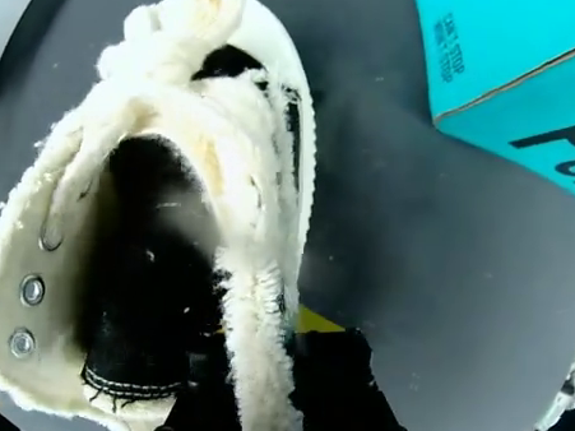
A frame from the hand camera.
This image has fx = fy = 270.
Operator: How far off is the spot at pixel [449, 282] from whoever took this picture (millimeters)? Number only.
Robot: 150
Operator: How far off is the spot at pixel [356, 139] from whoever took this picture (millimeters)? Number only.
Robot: 141
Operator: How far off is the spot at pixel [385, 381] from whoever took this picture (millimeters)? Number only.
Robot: 147
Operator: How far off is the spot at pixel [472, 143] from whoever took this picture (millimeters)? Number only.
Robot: 147
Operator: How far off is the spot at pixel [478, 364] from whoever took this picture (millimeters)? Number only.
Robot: 157
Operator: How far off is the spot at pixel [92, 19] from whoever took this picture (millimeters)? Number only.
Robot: 122
